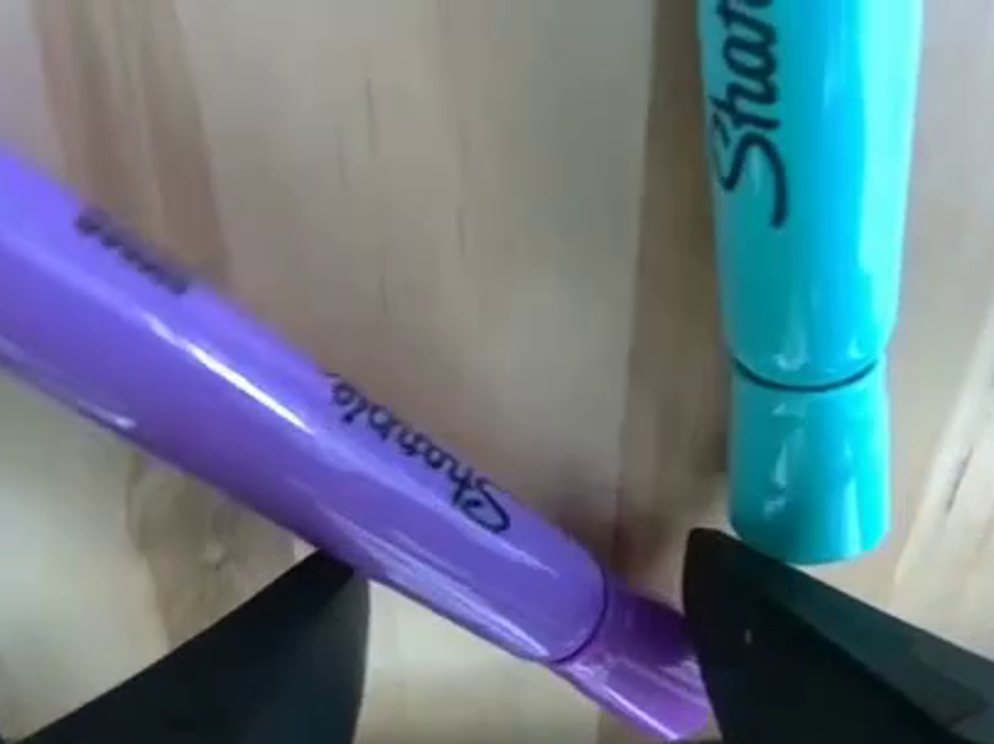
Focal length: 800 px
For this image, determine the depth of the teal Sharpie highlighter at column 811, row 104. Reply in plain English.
Roughly 6.7 centimeters from the viewpoint.
